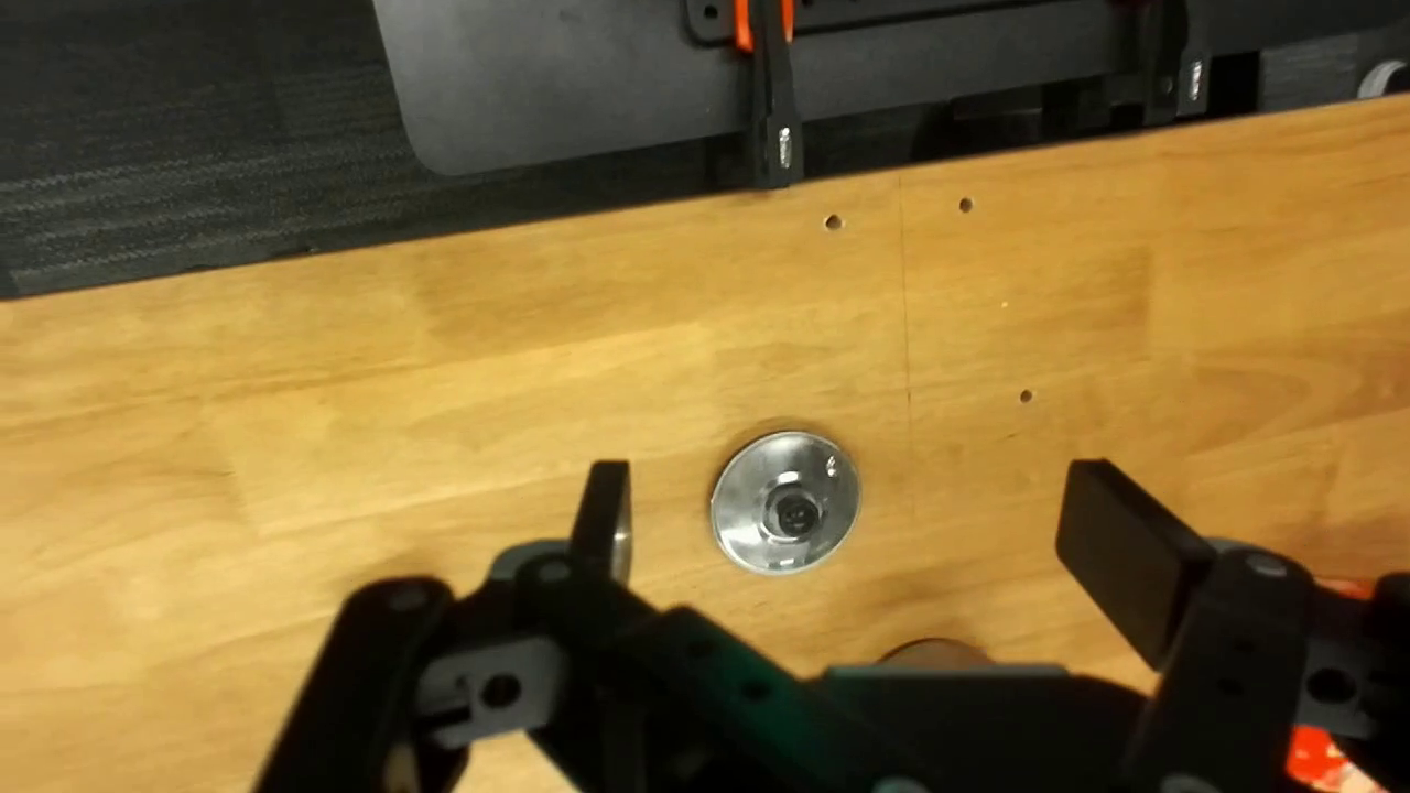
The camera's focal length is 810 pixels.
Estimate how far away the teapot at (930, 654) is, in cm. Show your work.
True size ≈ 7.1 cm
Endpoints: (884, 654), (987, 654)
Size in the image = 987 − 884 = 103 px
Depth = focal length × true size ÷ size in the image = 810 × 7.1 ÷ 103 = 55.8 cm
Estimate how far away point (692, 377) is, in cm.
47.2
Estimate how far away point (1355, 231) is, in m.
0.528
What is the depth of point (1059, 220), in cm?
48.7
